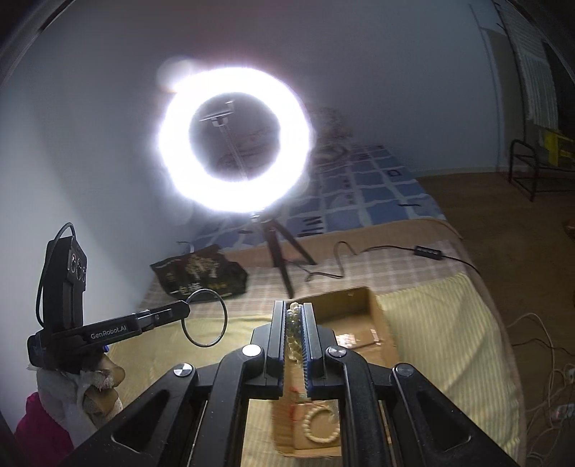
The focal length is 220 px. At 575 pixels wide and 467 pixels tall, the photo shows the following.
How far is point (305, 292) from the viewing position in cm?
48.3

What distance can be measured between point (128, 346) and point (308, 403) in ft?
1.78

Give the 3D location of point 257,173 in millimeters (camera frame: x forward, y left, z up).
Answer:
(378, 58, 136)

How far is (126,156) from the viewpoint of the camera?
609 mm

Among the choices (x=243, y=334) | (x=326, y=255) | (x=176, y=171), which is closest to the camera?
(x=176, y=171)

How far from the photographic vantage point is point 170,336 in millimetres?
477

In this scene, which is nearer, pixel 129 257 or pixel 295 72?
pixel 129 257

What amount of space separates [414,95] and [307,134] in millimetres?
1459

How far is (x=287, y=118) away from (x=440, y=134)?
1.61m

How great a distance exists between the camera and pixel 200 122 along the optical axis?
31.8cm

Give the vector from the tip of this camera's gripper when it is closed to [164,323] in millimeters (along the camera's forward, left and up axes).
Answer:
(52, 123, -35)

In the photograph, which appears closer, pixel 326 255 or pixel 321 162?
pixel 326 255

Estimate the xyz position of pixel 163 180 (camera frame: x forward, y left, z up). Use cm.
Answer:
(80.6, 53.9, 29.8)

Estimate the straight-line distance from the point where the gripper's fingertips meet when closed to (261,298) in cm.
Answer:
39.4

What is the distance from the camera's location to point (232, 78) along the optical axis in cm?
25.6

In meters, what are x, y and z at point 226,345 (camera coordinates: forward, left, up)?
(0.420, 0.131, -0.201)

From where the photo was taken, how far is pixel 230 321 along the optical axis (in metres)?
0.47

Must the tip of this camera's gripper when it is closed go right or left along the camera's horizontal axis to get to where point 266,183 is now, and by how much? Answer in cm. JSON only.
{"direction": "left", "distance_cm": 4.3}

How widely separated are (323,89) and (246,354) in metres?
1.60

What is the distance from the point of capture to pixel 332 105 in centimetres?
126.1

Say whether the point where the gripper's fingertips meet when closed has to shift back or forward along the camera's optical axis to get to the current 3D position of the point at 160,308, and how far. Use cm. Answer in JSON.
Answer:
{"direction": "forward", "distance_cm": 5.7}

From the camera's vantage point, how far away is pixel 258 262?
622 millimetres

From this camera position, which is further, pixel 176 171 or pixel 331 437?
pixel 176 171

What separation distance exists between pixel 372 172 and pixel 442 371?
0.91 metres

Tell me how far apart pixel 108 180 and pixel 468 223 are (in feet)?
5.40

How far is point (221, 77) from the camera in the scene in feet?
0.83

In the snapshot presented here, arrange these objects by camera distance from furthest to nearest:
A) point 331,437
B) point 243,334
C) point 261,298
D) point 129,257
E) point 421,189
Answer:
point 421,189
point 129,257
point 261,298
point 243,334
point 331,437
